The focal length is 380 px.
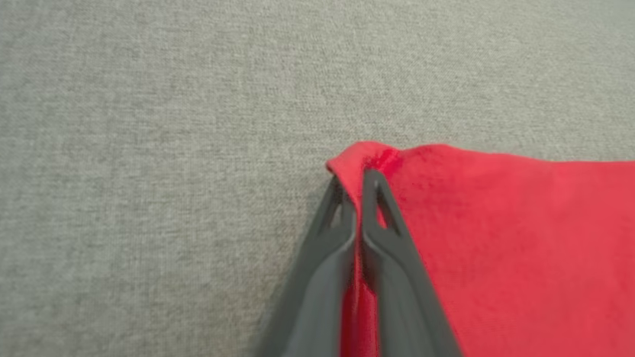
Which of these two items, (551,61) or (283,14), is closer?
(283,14)

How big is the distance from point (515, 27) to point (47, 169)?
0.220 m

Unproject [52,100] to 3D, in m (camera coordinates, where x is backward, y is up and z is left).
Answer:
(-0.107, 0.022, 0.075)

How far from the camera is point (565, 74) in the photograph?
0.182 meters

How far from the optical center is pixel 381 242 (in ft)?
0.262

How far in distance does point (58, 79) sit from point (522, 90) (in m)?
0.179

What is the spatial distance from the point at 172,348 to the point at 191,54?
0.090 m

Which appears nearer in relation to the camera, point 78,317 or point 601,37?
point 78,317

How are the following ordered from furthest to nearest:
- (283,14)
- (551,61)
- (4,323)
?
(551,61), (283,14), (4,323)

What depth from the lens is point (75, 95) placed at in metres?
0.110

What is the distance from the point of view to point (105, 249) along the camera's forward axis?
9.3cm

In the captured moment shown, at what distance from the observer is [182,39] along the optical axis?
0.129 metres

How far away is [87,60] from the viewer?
0.116 m

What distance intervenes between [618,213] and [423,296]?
12.6cm

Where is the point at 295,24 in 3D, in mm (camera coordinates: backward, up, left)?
(-148, 63, 9)

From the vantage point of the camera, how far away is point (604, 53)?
0.690 feet

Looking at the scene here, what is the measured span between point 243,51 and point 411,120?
0.216 feet

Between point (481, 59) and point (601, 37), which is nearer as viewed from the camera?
point (481, 59)

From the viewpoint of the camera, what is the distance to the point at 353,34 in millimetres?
153

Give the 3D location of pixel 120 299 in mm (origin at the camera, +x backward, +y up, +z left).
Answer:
(-89, -28, 45)

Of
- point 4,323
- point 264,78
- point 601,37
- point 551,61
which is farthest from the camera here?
point 601,37

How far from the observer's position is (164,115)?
113mm

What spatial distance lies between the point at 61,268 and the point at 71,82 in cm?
5.5
